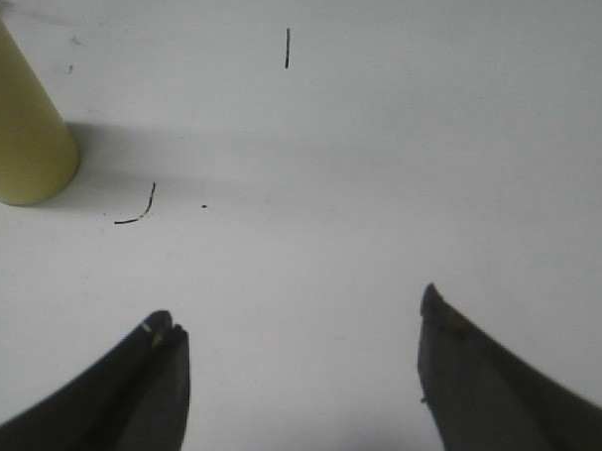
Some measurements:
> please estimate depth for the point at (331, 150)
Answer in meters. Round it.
0.35 m
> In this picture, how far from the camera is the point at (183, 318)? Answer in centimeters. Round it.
29 cm
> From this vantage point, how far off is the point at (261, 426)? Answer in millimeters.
276 mm
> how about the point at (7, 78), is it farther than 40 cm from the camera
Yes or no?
no
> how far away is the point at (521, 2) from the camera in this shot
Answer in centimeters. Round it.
42 cm
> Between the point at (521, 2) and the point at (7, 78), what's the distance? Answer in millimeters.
396 mm
